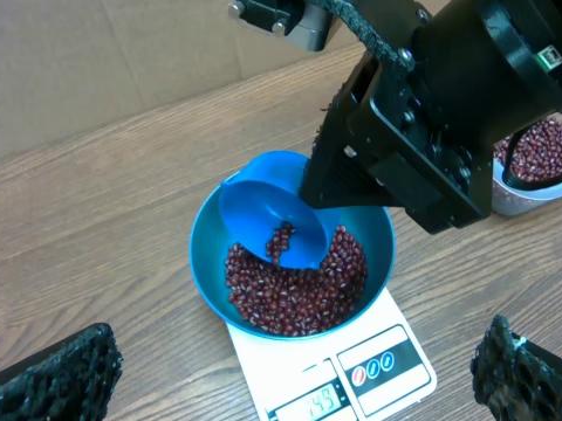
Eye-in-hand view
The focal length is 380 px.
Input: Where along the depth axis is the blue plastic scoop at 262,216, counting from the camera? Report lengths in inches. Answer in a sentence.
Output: Relative to the camera, the blue plastic scoop at 262,216 sits at a depth of 11.7 in.
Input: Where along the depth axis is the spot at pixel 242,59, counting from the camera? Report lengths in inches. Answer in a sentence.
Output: Relative to the camera, the spot at pixel 242,59 sits at a depth of 22.3 in.
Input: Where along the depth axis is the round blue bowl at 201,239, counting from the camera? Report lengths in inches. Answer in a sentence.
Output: Relative to the camera, the round blue bowl at 201,239 sits at a depth of 13.0 in.
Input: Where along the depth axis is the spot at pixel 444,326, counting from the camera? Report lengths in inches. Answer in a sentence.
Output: Relative to the camera, the spot at pixel 444,326 sits at a depth of 14.2 in.
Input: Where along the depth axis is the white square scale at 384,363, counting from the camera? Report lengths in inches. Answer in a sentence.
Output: Relative to the camera, the white square scale at 384,363 sits at a depth of 13.0 in.
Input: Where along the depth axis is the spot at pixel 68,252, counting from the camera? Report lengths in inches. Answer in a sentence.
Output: Relative to the camera, the spot at pixel 68,252 sits at a depth of 17.4 in.
